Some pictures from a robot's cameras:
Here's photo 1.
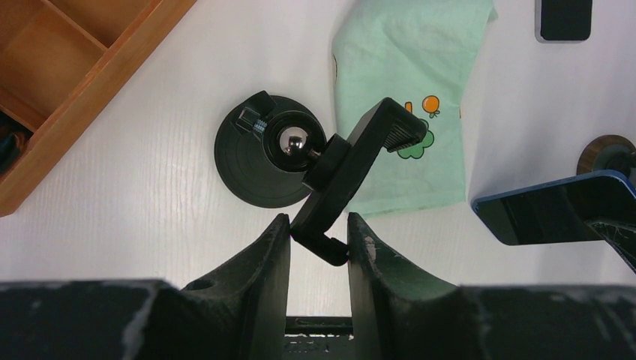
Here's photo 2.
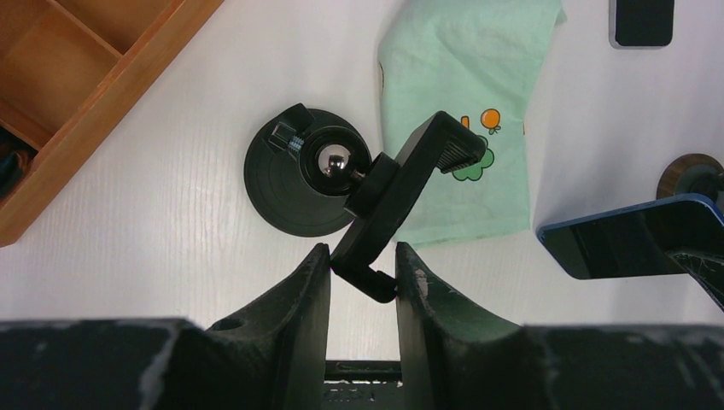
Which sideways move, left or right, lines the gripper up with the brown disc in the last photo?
right
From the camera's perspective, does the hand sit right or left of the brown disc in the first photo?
left
